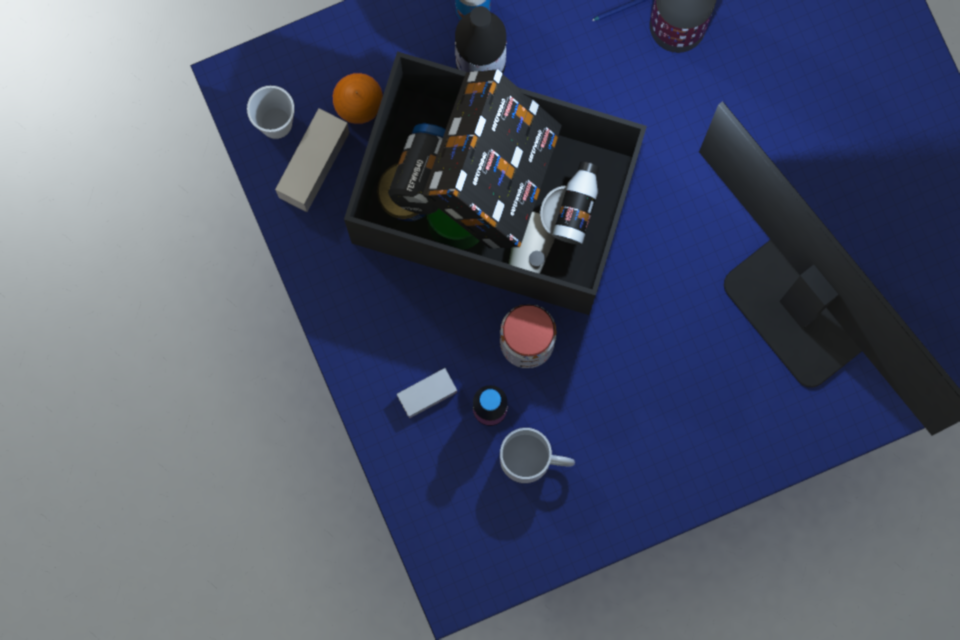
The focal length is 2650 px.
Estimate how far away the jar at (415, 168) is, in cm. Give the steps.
Real size: about 12.7 cm
Endpoints: (411, 211), (420, 124)
Apparent size = sqrt((420 - 411)^2 + (211 - 124)^2) = 87 px
Distance = focal length * real size / apparent size = 2650 * 12.7 / 87 = 386.8 cm
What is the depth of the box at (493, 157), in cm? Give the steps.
Real size: about 22.1 cm
Endpoints: (468, 230), (518, 88)
Apparent size = sqrt((518 - 468)^2 + (230 - 88)^2) = 151 px
Distance = focal length * real size / apparent size = 2650 * 22.1 / 151 = 387.8 cm
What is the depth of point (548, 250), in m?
4.006
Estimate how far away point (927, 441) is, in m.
4.732
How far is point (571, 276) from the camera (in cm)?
404.4
